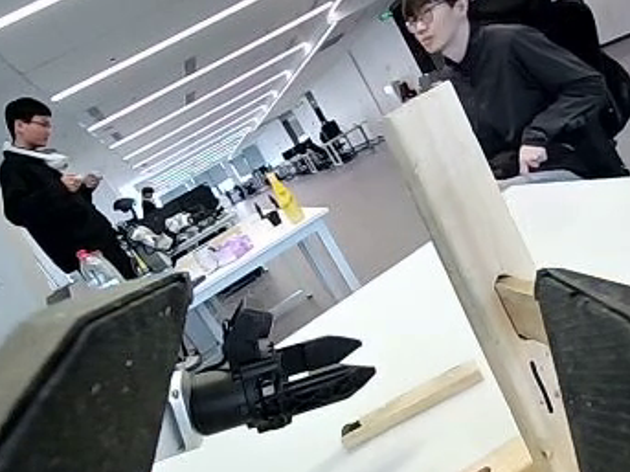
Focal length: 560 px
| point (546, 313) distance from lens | 99 millimeters |
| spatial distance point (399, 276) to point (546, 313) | 756 millimeters |
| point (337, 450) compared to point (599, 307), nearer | point (599, 307) |
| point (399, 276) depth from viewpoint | 848 millimeters |
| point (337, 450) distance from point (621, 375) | 469 millimeters |
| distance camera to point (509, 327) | 259 millimeters |
